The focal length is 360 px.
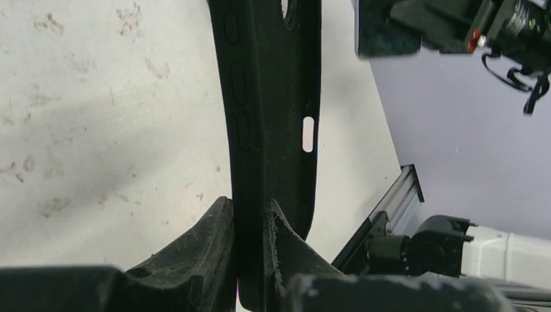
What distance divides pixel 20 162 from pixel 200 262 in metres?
0.211

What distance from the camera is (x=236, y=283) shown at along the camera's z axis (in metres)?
0.124

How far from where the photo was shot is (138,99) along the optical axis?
30.3 cm

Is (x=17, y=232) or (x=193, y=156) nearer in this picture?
(x=17, y=232)

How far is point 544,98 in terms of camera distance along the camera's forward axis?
24.99 inches

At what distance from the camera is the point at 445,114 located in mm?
725

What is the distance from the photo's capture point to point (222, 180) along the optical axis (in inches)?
14.30

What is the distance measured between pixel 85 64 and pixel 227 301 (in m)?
0.245

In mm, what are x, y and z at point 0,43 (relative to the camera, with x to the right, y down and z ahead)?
(-182, -74, 229)

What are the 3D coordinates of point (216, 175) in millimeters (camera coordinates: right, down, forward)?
(-60, 20, 359)

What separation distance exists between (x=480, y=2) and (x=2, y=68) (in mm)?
404

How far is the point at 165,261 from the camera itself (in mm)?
80

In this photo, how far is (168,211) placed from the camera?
30.8 centimetres

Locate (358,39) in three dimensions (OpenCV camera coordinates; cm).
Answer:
(8.1, -11.4, 35.7)

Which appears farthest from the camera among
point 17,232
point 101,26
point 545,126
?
point 545,126

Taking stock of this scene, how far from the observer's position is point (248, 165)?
0.102 m

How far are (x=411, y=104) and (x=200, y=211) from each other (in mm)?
568

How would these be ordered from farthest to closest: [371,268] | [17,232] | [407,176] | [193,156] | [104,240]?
[407,176] → [371,268] → [193,156] → [104,240] → [17,232]

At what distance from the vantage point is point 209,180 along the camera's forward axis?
1.152ft

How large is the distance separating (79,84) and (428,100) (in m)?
0.656

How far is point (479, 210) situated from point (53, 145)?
2.554 ft

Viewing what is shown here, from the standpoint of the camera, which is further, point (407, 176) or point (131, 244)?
point (407, 176)

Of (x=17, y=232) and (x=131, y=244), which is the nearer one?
(x=17, y=232)
